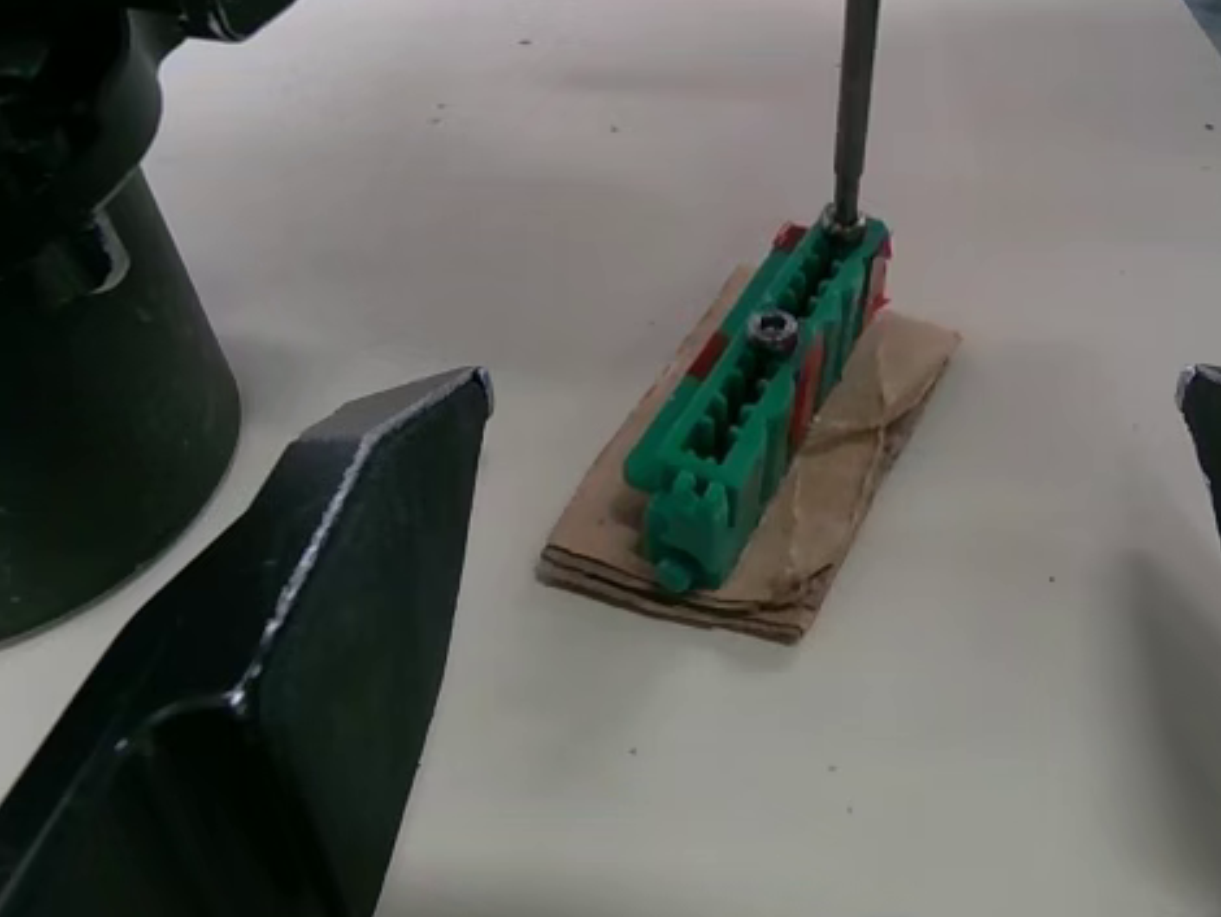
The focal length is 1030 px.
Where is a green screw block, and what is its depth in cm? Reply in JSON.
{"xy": [710, 463], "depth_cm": 9.9}
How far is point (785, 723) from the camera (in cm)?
9.3
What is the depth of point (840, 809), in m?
0.087
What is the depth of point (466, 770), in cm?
8.8
